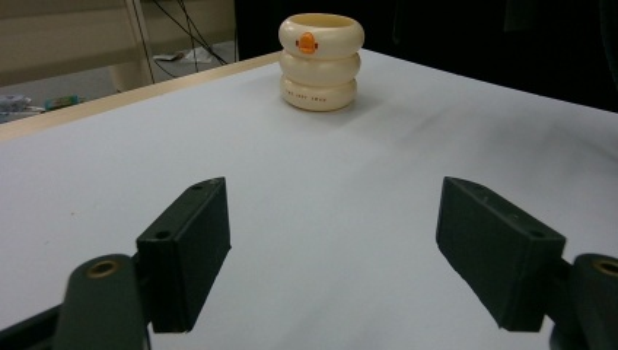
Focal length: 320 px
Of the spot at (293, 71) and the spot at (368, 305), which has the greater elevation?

the spot at (293, 71)

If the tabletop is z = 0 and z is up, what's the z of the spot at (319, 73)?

5.3 cm

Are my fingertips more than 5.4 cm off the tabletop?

yes

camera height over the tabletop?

18.4 cm

